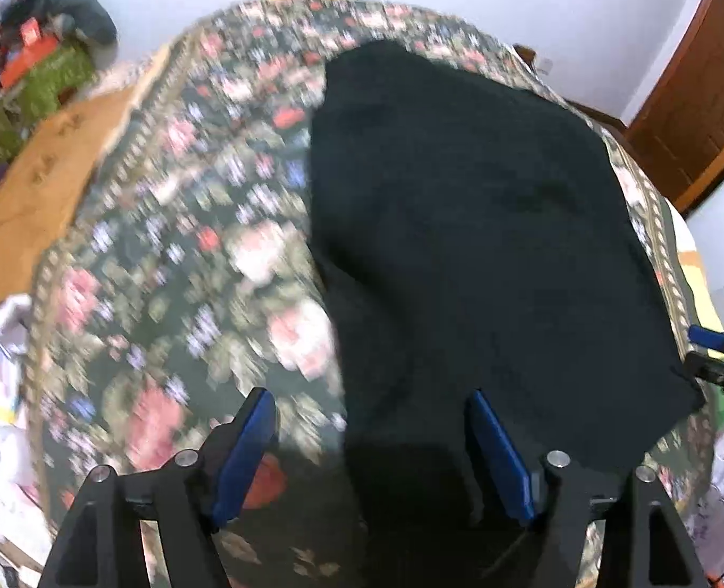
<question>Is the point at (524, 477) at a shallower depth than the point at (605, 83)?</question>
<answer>yes</answer>
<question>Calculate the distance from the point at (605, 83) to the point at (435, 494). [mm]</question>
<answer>2381</answer>
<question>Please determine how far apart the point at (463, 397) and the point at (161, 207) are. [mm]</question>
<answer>279</answer>
